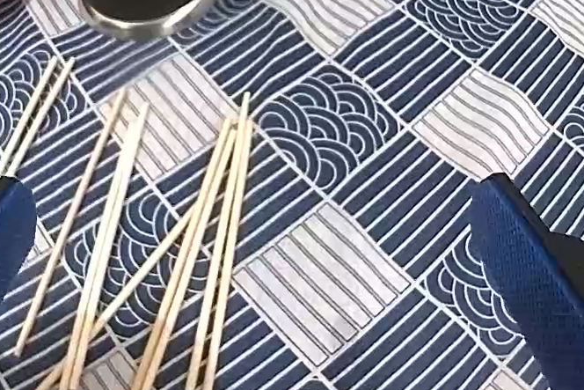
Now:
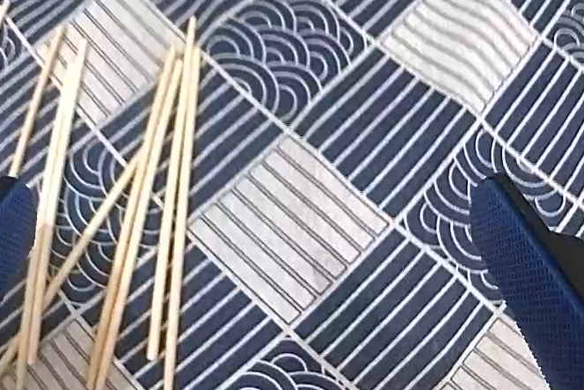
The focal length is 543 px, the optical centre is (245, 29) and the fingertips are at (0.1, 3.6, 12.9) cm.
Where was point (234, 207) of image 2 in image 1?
[275, 262]
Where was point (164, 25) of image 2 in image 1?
[220, 98]
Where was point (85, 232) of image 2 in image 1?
[136, 275]
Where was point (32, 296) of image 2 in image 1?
[80, 328]
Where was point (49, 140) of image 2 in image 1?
[107, 189]
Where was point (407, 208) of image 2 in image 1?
[427, 271]
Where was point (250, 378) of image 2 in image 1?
out of view
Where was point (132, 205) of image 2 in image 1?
[182, 254]
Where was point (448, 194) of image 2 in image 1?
[465, 260]
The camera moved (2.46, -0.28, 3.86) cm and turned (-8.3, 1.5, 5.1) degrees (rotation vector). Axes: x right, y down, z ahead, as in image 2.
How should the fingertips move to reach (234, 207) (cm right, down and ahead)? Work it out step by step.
Same point in image 1: (275, 262)
Lens distortion: too large to triangulate
Estimated depth ≈ 26.5 cm
Right of the camera ≈ -0.6 cm
Down from the camera ≈ 9.0 cm
From the fingertips = (right, down, depth) - fingertips = (-0.6, 9.0, 26.5) - (0.1, 3.6, 12.9) = (-0.7, 5.4, 13.6) cm
Is that point where the fingertips would close? no
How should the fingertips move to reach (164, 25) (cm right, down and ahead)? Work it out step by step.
Same point in image 1: (220, 98)
Lens distortion: small
Corrected for the turn = (220, 98) rotated by (8.3, -1.5, -5.1) degrees = (209, 22)
Shift in x = 209 - 164 = 45 px
Pixels from centre = 209 - 245 = -36 px
Depth = (focal length · move right - pixels from centre · move ahead) / shift = (543 · 2.46 - (-36) · 3.86) / 45 = (1335.78 - (-138.96)) / 45 = 1474.74 / 45 = 32.8 cm
Right of the camera = (x - centre x) · depth / focal length = (164 - 245) · 32.8 / 543 = -4.9 cm
Down from the camera = (y - centre y) · depth / focal length = (25 - 29) · 32.8 / 543 = -0.2 cm
From the fingertips = (right, down, depth) - fingertips = (-4.9, -0.2, 32.8) - (0.1, 3.6, 12.9) = (-5.0, -3.8, 19.9) cm
Is that point where the fingertips would close? no
